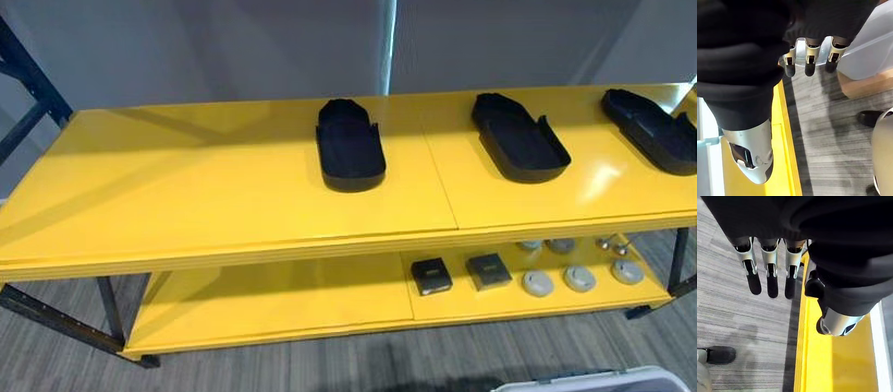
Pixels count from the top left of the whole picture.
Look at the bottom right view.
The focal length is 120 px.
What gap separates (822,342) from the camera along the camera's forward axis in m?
0.48

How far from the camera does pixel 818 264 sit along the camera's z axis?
0.236 ft

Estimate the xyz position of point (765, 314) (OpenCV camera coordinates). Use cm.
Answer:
(-15.3, 10.6, 64.4)

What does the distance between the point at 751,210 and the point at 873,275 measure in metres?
0.07

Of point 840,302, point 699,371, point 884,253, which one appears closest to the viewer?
point 884,253

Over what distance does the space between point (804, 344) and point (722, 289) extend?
45.0 cm

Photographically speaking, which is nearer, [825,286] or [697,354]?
[825,286]

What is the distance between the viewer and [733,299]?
1.957 feet

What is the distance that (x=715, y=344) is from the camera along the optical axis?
511 millimetres

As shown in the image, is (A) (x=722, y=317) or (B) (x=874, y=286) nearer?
(B) (x=874, y=286)

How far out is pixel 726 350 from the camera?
0.51 meters

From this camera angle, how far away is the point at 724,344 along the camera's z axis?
0.53 metres

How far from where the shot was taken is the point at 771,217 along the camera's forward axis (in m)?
0.07

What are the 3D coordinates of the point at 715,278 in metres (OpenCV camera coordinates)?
(-0.373, -0.069, 0.589)

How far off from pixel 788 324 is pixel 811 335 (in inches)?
9.02

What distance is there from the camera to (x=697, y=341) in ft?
1.60

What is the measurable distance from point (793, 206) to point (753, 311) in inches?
24.25

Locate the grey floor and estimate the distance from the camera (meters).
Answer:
(704,298), 0.545 meters
